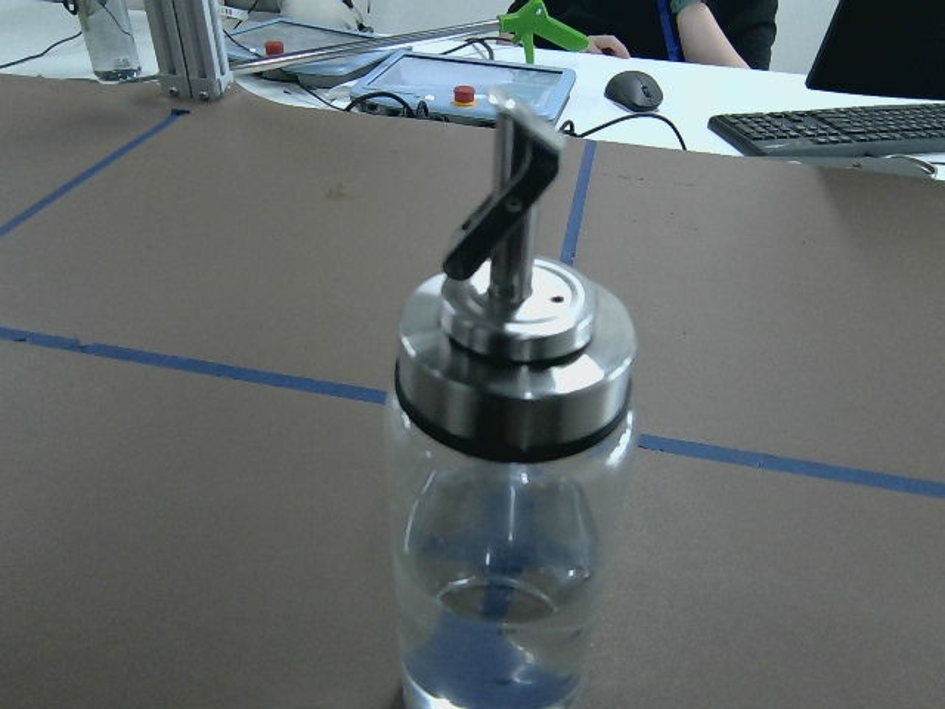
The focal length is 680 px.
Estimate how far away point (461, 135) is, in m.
0.662
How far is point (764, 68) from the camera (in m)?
1.349
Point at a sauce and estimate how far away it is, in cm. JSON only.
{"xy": [495, 628], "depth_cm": 16.8}
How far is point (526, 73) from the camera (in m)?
1.065
